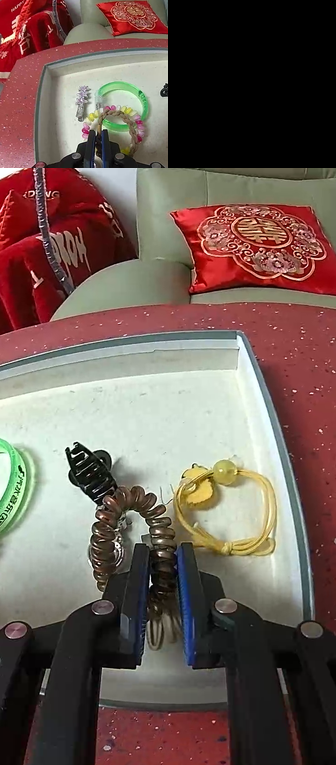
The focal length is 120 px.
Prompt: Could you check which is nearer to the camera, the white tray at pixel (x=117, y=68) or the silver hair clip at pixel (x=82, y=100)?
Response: silver hair clip

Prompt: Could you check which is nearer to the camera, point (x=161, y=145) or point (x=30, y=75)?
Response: point (x=161, y=145)

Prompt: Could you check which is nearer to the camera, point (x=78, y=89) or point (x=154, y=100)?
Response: point (x=154, y=100)

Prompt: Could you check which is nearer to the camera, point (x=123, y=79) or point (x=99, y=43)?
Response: point (x=123, y=79)

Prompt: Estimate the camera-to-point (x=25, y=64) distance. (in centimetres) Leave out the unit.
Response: 30

